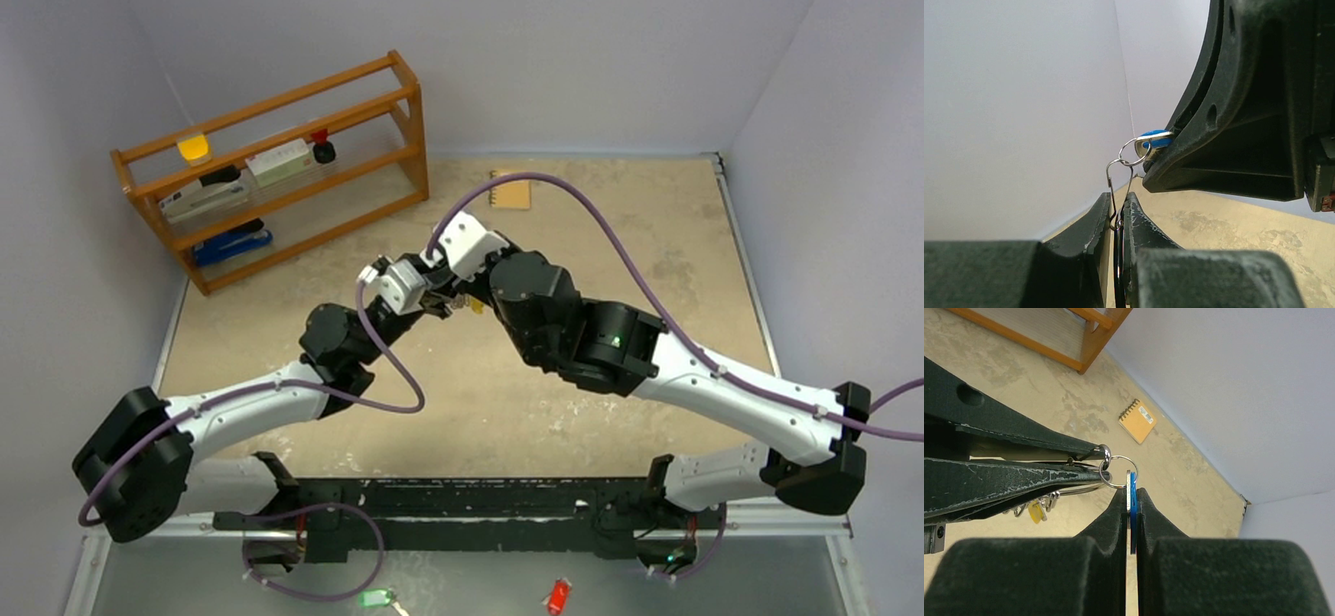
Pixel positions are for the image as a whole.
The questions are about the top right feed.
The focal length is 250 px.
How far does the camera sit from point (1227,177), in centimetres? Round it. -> 13 cm
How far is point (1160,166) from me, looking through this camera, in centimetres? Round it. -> 13 cm
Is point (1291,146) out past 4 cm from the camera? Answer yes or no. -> yes
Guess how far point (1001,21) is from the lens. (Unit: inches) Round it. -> 22 in
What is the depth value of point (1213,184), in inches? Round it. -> 5 in
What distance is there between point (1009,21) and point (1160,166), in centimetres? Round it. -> 62 cm
